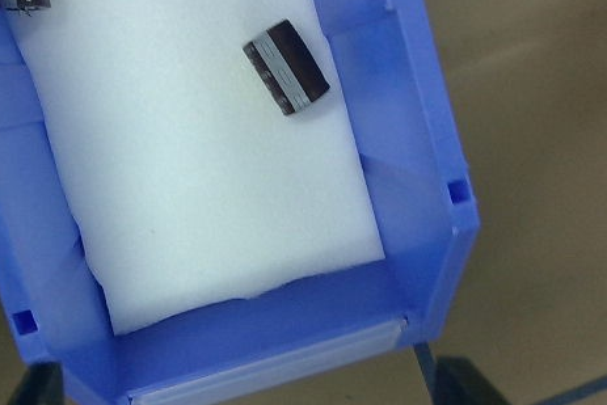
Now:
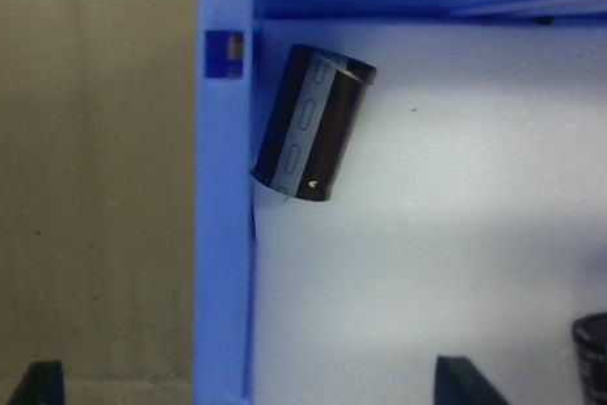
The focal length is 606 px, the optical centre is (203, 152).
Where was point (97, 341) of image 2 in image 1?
out of view
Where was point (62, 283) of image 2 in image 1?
out of view
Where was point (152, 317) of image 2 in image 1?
out of view
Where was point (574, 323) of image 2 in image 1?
[254, 42]
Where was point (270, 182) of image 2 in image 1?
[0, 2]
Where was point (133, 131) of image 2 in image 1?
out of view
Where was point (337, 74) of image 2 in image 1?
out of view
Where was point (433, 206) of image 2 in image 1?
out of view
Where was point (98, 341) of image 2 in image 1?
out of view
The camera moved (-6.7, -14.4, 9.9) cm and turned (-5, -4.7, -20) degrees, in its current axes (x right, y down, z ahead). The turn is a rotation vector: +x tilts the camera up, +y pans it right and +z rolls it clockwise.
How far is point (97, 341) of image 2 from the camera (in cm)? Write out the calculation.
In image 1: out of view, so can't triangulate
Estimated depth ≈ 29.4 cm
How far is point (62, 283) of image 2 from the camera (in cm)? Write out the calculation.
In image 1: out of view, so can't triangulate
Estimated depth ≈ 29.0 cm
